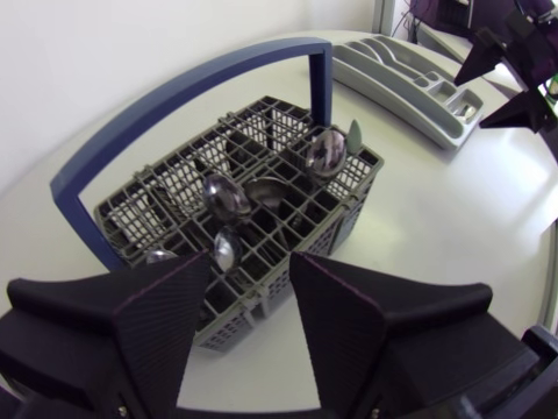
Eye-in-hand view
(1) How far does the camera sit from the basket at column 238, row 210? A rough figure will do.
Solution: 17 cm
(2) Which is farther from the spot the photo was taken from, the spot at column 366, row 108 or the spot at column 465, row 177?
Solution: the spot at column 366, row 108
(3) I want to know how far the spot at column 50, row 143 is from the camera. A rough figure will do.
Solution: 41 cm
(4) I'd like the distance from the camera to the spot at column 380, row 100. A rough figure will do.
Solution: 45 cm
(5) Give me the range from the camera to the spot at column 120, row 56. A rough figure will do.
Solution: 43 cm
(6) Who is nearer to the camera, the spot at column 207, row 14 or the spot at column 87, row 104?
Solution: the spot at column 87, row 104
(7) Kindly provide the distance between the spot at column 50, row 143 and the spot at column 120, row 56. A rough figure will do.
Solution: 25 cm
